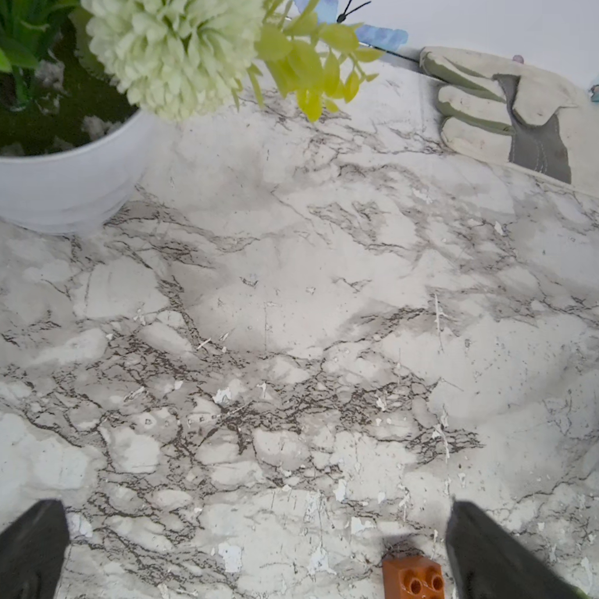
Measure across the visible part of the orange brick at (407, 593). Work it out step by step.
True size ≈ 3.7 cm
Edge pixels: (385, 596), (444, 590)
Apparent size = √((444 - 385)² + (596 - 590)²) = 59 px
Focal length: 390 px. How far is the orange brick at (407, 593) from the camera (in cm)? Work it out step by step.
Distance from the camera = focal length · true size / apparent size = 390 · 3.7 / 59 = 24.5 cm
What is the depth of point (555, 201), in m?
0.398
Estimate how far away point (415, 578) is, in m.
0.244
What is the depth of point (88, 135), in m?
0.190
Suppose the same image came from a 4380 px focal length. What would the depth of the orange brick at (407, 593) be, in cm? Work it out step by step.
Distance from the camera = focal length · true size / apparent size = 4380 · 3.7 / 59 = 274.7 cm
